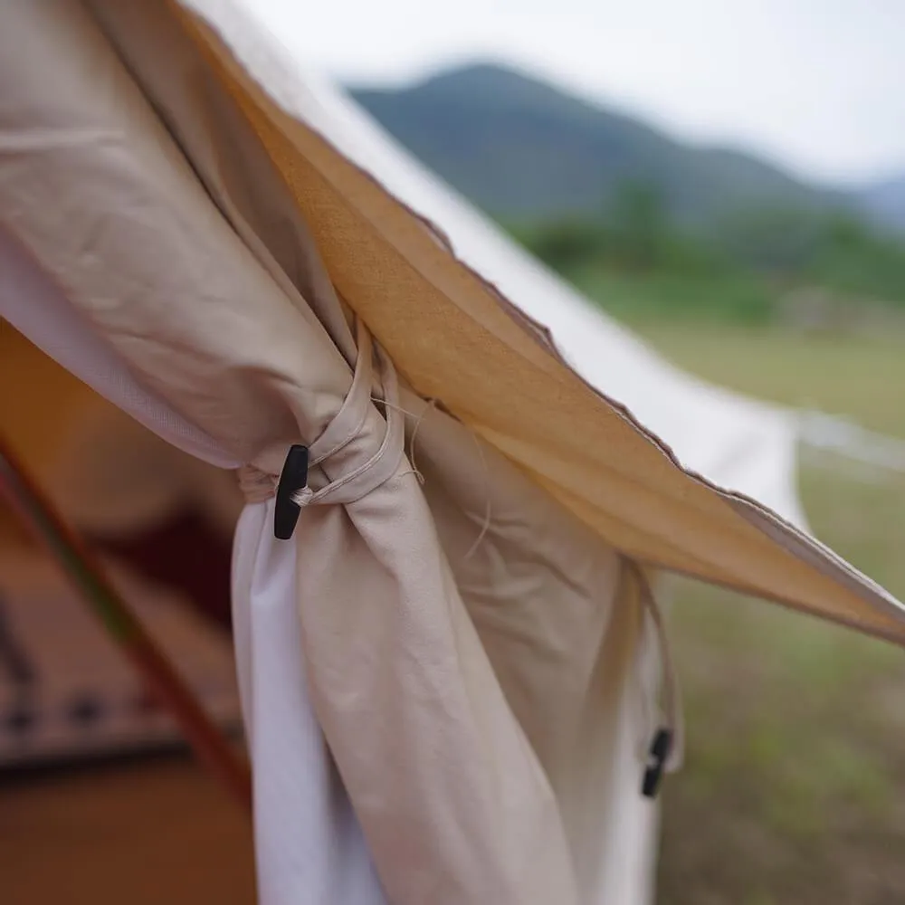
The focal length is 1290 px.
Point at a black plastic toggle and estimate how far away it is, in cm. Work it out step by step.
Position in the image: (288, 490)
Endpoints: (281, 539), (299, 445)
Span in the image = sqrt((299 - 281)^2 + (539 - 445)^2) = 96 px
Actual span: about 4.0 cm
Distance from the camera = focal length * actual span / span in the image = 1290 * 4.0 / 96 = 53.8 cm
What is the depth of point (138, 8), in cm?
50.9
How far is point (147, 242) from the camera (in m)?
0.504
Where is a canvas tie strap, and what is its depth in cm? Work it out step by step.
Position in the image: (671, 700)
Endpoints: (637, 564), (655, 794)
Span in the image = sqrt((655 - 637)^2 + (794 - 564)^2) = 231 px
Actual span: about 12.9 cm
Distance from the camera = focal length * actual span / span in the image = 1290 * 12.9 / 231 = 72.0 cm
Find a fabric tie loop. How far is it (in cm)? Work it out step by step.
Position in the image: (347, 438)
Endpoints: (299, 507), (395, 369)
Span in the image = sqrt((395 - 299)^2 + (507 - 369)^2) = 168 px
Actual span: about 7.2 cm
Distance from the camera = focal length * actual span / span in the image = 1290 * 7.2 / 168 = 55.3 cm
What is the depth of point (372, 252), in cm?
55.3
